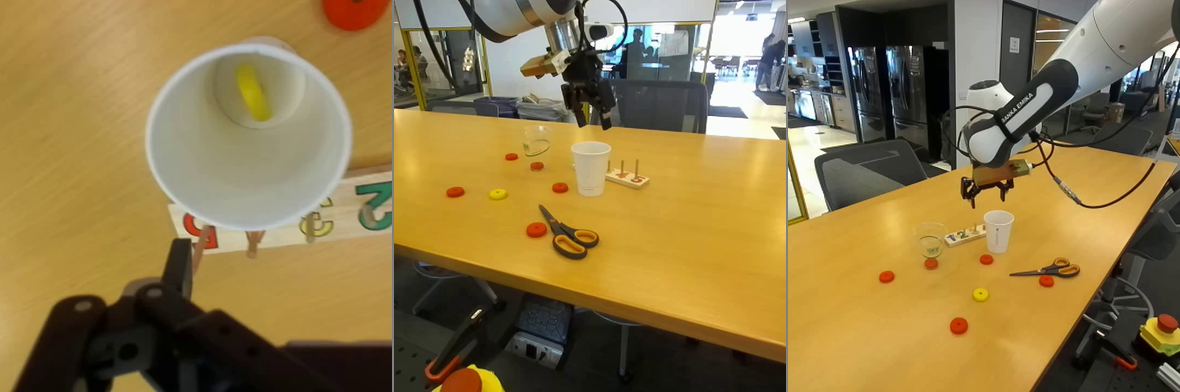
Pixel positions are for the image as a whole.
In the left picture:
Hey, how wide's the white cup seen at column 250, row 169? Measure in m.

0.085 m

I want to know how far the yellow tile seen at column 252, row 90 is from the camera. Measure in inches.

9.6 in

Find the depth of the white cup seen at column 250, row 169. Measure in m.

0.229 m

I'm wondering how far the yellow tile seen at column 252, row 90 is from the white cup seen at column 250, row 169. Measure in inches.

2.1 in

